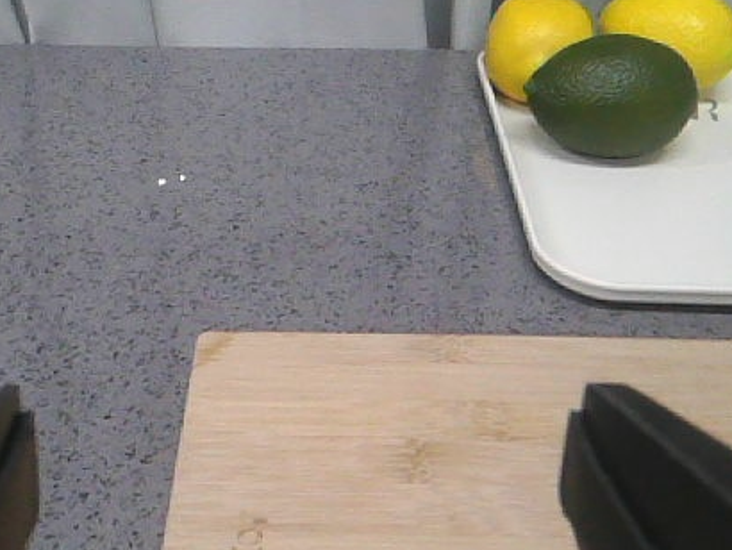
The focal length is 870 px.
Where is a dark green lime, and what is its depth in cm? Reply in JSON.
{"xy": [611, 95], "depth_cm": 44.9}
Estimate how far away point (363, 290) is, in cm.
39.7
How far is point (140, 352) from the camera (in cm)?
36.2
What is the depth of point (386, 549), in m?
0.267
